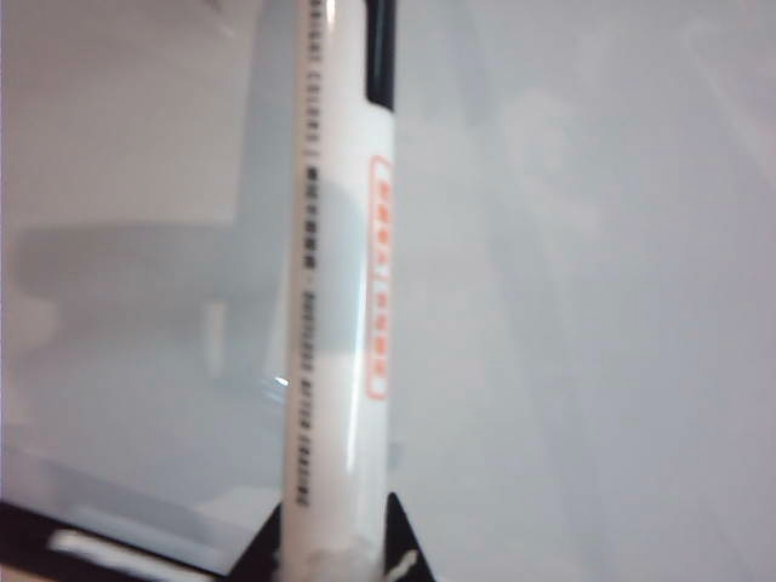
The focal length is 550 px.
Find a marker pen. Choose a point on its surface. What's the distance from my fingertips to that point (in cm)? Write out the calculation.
Where the fingertips would meet: at (343, 504), depth ≈ 9.6 cm
Marker pen: at (332, 524), depth ≈ 7.8 cm
Forward = object depth − fingertip depth = 7.8 − 9.6 = -1.8 cm
Right of the fingertips ≈ 0.0 cm
Down from the fingertips ≈ -0.4 cm
Distance = √(forward² + right² + down²) = √((-1.8)² + 0.0² + (-0.4)²) = 1.8 cm
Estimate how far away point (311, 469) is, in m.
0.079
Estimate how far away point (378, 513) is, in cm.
8.3
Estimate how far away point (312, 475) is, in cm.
7.9
